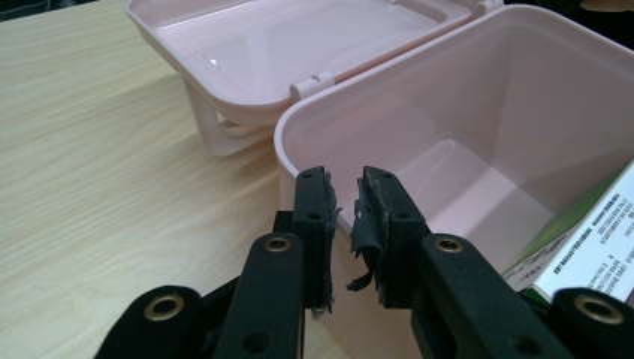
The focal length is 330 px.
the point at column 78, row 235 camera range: 9 in.
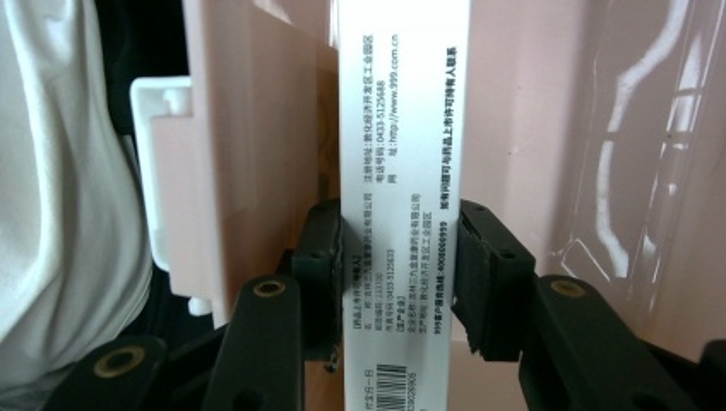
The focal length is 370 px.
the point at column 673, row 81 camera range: 6 in.
